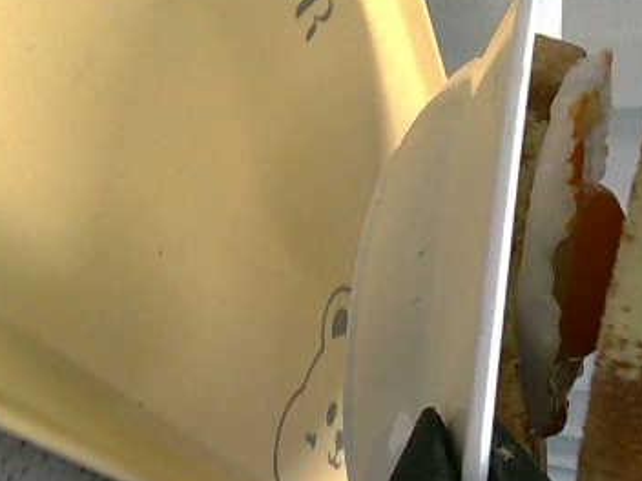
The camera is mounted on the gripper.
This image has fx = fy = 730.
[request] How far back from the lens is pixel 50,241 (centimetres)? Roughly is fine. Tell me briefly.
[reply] 15 cm from the camera.
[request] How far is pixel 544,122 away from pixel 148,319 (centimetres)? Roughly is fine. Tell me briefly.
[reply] roughly 10 cm
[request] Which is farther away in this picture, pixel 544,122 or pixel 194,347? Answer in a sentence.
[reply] I'd go with pixel 194,347.
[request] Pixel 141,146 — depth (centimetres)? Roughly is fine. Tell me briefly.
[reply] Roughly 18 cm from the viewpoint.
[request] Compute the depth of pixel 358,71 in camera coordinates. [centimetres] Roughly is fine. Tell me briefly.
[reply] Around 29 cm.
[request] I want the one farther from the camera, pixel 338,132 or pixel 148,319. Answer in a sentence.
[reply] Pixel 338,132 is more distant.
